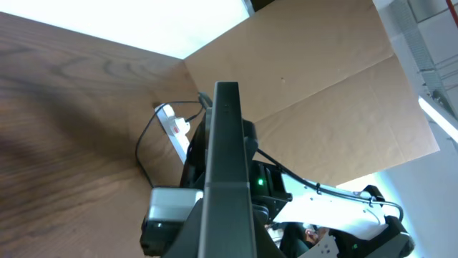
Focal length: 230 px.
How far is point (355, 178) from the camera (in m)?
0.961
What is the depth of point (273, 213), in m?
0.310
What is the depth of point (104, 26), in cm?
56.6
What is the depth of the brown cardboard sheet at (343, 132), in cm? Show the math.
Actual span ≈ 38.7 cm
Endpoints: (323, 90), (364, 175)
Span in the image = √((364 − 323)² + (175 − 90)²) = 94 px
Distance from the camera = focal length × actual span ÷ span in the image = 230 × 38.7 ÷ 94 = 94.7 cm
